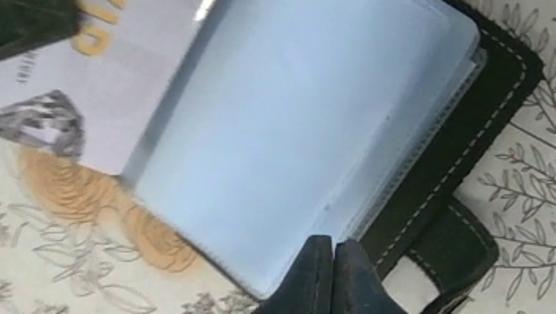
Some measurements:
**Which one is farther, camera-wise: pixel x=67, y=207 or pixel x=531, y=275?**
pixel x=67, y=207

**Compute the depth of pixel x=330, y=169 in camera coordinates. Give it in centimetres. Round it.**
18 cm

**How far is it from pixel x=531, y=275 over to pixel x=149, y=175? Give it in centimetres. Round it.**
11 cm

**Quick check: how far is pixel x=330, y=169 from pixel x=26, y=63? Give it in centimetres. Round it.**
8 cm

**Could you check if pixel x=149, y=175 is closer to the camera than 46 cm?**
yes

